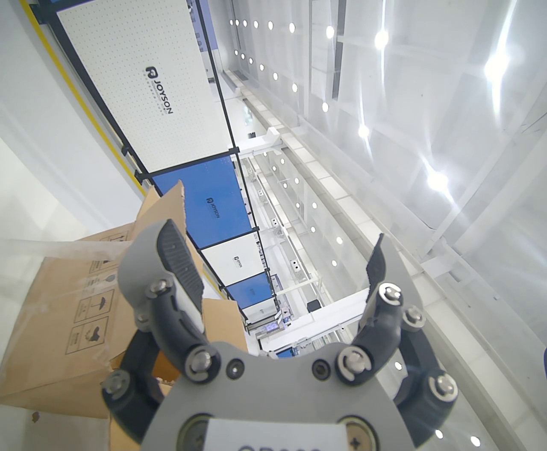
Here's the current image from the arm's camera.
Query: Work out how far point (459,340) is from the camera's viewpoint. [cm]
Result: 385.4 cm.
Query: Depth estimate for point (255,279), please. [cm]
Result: 476.9 cm.
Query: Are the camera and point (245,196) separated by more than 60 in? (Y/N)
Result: Y.
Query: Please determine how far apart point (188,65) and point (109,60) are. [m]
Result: 0.640 m.
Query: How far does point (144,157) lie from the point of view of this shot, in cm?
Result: 221.5 cm.
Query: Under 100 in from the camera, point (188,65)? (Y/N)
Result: Y.
